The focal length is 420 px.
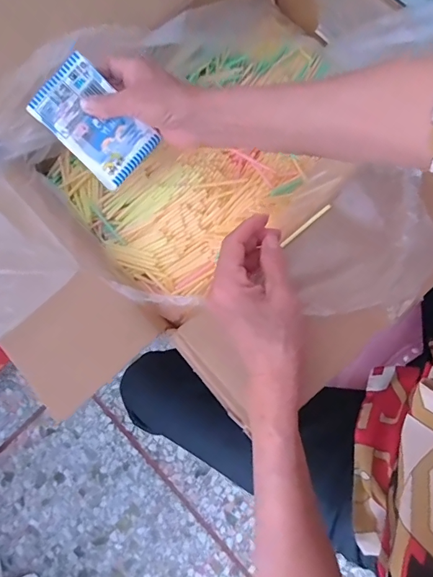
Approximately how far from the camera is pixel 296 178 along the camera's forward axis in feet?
1.526

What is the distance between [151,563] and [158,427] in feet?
2.163

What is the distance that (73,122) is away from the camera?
1.290 ft

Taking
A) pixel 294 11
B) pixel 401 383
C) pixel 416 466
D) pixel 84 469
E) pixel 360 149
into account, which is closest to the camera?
pixel 416 466

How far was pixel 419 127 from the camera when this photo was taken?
28.6 cm

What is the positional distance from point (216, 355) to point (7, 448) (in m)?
0.956

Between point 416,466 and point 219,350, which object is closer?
point 416,466

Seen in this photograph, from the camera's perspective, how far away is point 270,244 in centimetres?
34.0

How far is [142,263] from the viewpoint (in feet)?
1.462

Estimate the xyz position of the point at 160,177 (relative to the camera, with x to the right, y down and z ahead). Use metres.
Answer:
(-0.062, -0.123, 0.461)

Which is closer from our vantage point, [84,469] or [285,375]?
[285,375]

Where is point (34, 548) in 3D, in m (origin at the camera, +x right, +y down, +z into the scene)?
(-0.460, 0.657, 1.054)

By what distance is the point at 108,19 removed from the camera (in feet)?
2.160

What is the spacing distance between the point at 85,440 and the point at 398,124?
41.24 inches

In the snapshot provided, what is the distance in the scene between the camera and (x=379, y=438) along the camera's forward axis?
442 millimetres

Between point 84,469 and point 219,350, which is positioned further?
point 84,469

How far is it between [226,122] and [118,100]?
0.102m

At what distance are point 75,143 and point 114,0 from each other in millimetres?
385

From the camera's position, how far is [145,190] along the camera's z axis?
46.4cm

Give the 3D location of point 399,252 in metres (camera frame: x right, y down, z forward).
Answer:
(0.164, -0.032, 0.374)

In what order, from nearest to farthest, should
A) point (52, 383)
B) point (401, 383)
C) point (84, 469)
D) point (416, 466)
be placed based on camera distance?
1. point (416, 466)
2. point (52, 383)
3. point (401, 383)
4. point (84, 469)

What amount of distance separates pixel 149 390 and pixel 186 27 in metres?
0.434

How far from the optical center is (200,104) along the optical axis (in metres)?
0.348
